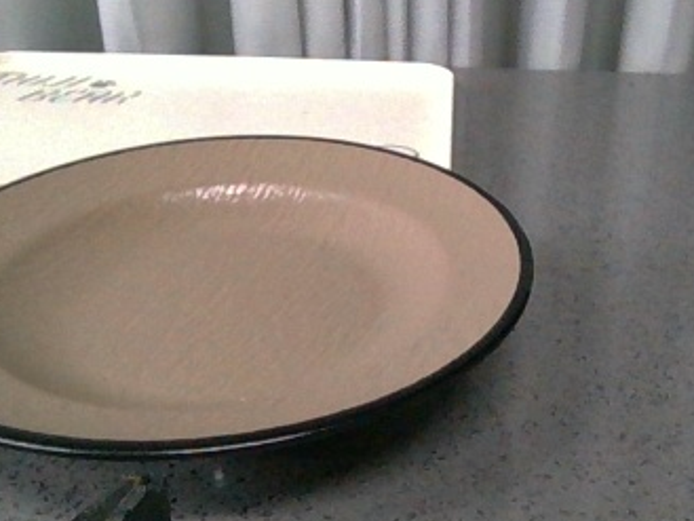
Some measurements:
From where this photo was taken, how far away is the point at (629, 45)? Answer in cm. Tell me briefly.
It's roughly 72 cm from the lens.

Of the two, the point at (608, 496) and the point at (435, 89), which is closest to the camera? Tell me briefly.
the point at (608, 496)

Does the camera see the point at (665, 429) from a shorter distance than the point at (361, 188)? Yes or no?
yes

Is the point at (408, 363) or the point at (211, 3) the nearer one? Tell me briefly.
That's the point at (408, 363).

